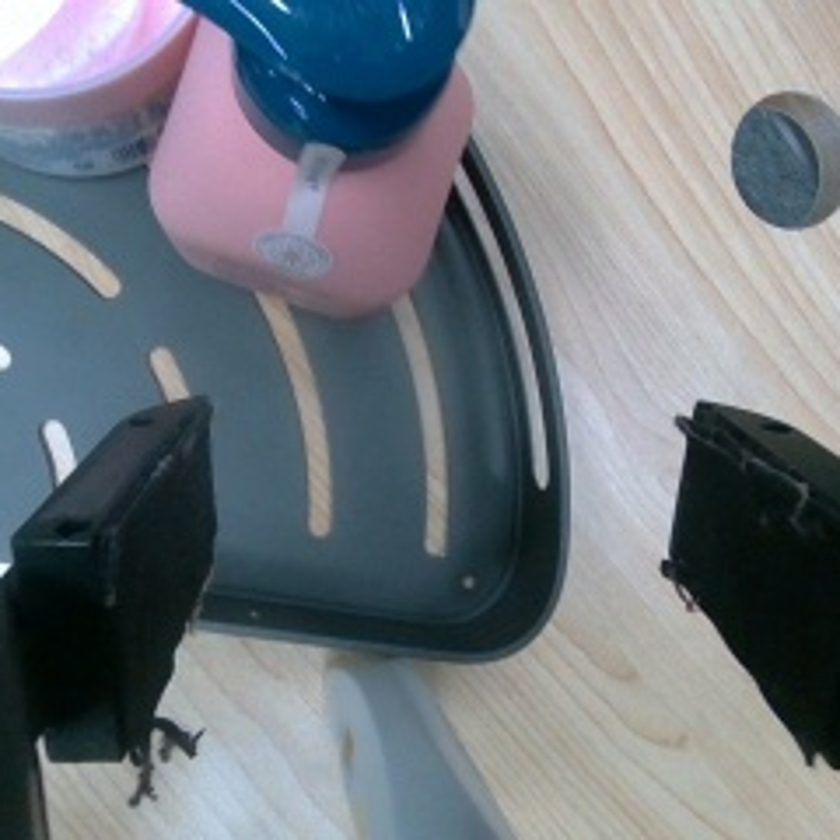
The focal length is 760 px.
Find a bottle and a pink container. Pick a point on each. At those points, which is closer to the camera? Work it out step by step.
Bottle: at (323, 113), depth ≈ 11.8 cm
Pink container: at (54, 71), depth ≈ 17.1 cm
Compare the depths: 11.8 < 17.1
Answer: bottle
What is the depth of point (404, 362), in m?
0.26
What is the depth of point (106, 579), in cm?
6.9
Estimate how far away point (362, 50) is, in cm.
10.6
